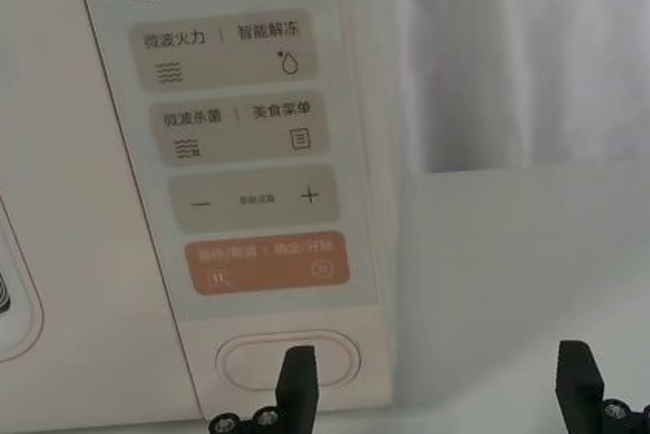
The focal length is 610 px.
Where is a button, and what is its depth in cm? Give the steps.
Pixel: (240, 48)
Opposite edges: (136, 59), (313, 43)
Size in the image = √((313 − 136)² + (59 − 43)²) = 178 px
Real size ≈ 5.7 cm
Depth = focal length × real size ÷ size in the image = 610 × 5.7 ÷ 178 = 19.5 cm
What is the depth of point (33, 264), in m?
0.223
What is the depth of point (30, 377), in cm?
24.3
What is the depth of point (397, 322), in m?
0.324
